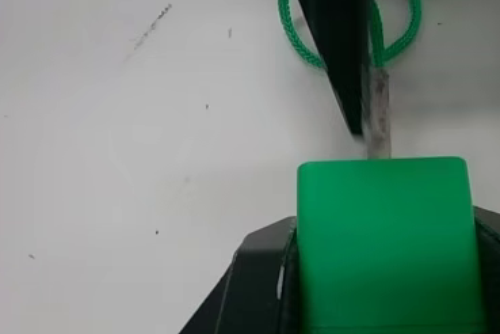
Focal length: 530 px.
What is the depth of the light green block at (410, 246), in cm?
8.1
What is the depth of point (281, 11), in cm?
13.2
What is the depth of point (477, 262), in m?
0.08
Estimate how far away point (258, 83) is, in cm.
12.6
